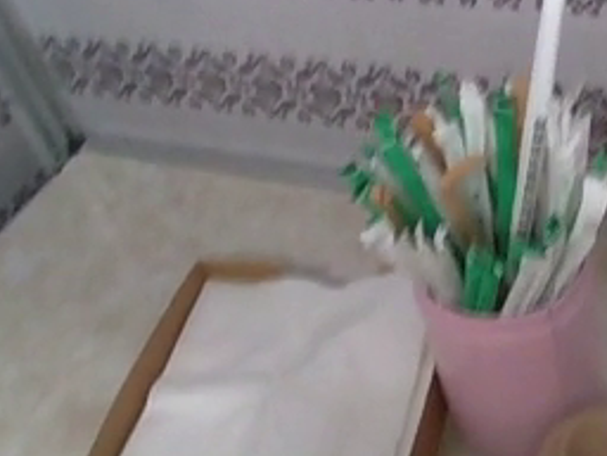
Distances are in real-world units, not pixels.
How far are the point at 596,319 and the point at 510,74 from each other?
0.261m

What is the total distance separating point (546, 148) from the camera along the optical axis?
0.486m

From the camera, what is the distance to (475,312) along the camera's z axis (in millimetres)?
490

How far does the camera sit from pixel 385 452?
1.876 ft

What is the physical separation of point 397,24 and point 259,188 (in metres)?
0.214

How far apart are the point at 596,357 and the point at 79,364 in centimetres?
41.5

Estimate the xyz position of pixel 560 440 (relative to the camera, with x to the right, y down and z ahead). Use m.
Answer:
(0.144, 0.120, 0.508)

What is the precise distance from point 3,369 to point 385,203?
1.406ft

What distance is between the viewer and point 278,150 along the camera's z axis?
90.0cm

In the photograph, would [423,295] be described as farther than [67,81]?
No

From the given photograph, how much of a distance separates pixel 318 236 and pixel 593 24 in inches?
11.41

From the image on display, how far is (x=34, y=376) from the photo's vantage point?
30.38 inches

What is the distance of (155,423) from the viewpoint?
2.138 ft

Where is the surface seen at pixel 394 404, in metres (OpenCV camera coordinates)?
(0.059, 0.112, 0.593)

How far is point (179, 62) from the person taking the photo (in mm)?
887

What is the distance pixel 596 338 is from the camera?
0.529 m

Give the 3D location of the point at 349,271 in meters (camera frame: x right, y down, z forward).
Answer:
(0.039, 0.035, 0.757)

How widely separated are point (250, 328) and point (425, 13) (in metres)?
0.271

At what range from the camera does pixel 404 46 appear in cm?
74.1
